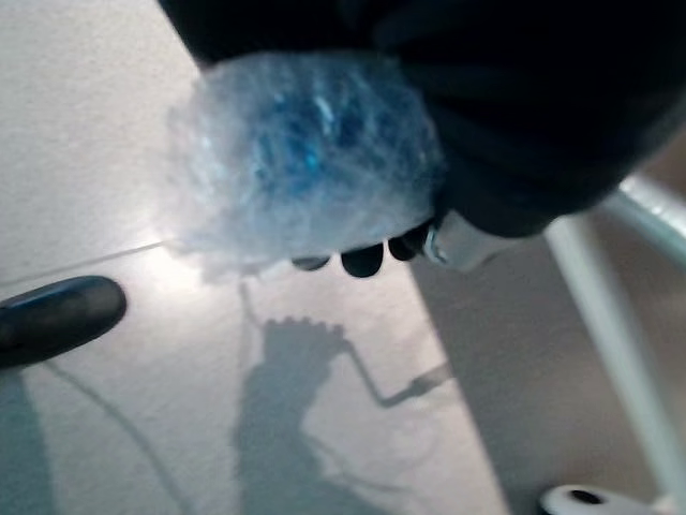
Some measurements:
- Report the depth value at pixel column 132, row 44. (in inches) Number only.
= 19.1
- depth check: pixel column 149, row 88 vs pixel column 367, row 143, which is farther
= pixel column 149, row 88
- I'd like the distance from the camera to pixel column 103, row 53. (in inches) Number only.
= 18.4
